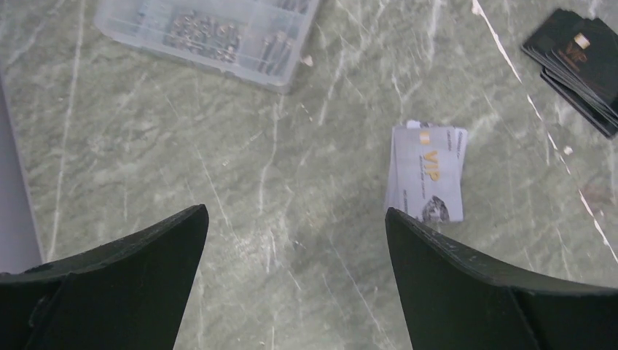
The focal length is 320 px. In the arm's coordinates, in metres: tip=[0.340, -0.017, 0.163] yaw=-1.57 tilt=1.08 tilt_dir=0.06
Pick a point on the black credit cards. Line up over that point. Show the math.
Black credit cards: at (579, 65)
Where the gripper would land: (318, 225)
Error right in the picture: about 0.240 m
Error up in the picture: about 0.146 m
Picture right, in the arm's axes = (cos(yaw), sin(yaw)) = (cos(-1.57), sin(-1.57)) = (0.001, -1.000)
Picture up, in the arm's axes = (-sin(yaw), cos(yaw)) = (1.000, 0.001)
Move = error right * picture right + error up * picture up = 0.240 * (0.001, -1.000) + 0.146 * (1.000, 0.001) = (0.146, -0.240) m
Goal = tip + move = (0.340, -0.017) + (0.146, -0.240) = (0.486, -0.257) m
Distance to move = sqrt(0.146^2 + (-0.240)^2) = 0.281 m
Lined up to begin with (within 0.02 m)? 0.281 >= 0.02, so no
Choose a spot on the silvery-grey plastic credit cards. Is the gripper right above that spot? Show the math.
Silvery-grey plastic credit cards: at (427, 172)
Where the gripper would land: (318, 225)
Error right in the picture: about 0.098 m
Error up in the picture: about 0.047 m
Picture right, in the arm's axes = (cos(yaw), sin(yaw)) = (cos(-1.57), sin(-1.57)) = (0.001, -1.000)
Picture up, in the arm's axes = (-sin(yaw), cos(yaw)) = (1.000, 0.001)
Move = error right * picture right + error up * picture up = 0.098 * (0.001, -1.000) + 0.047 * (1.000, 0.001) = (0.047, -0.098) m
Goal = tip + move = (0.340, -0.017) + (0.047, -0.098) = (0.387, -0.115) m
Distance to move = sqrt(0.047^2 + (-0.098)^2) = 0.109 m
Lined up (within 0.02 m)? 0.109 >= 0.02, so no
